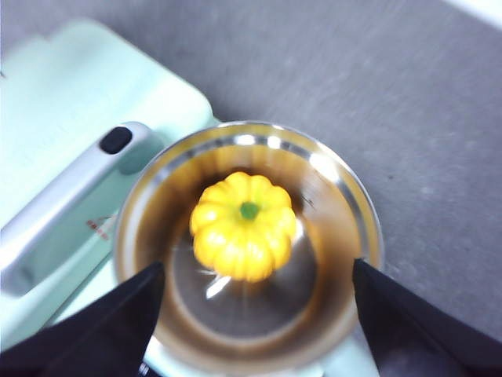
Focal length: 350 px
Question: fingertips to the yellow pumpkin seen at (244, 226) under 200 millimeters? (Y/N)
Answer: Y.

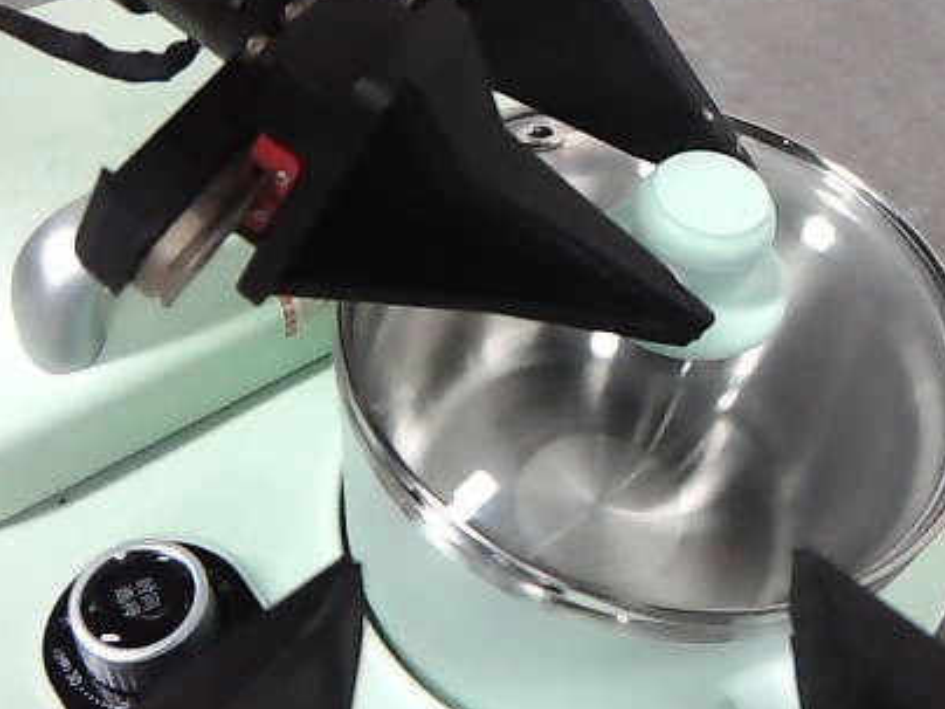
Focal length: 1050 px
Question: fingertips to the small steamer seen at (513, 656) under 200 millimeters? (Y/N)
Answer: Y.

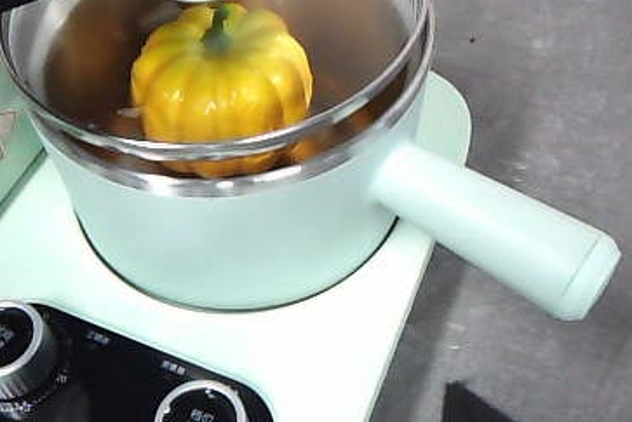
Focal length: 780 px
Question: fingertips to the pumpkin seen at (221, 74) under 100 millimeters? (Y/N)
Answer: N.

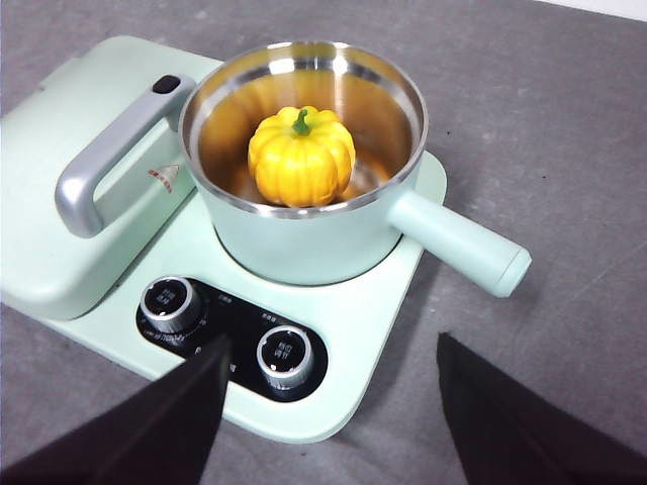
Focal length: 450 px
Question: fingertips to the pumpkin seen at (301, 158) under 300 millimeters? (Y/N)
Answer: Y.

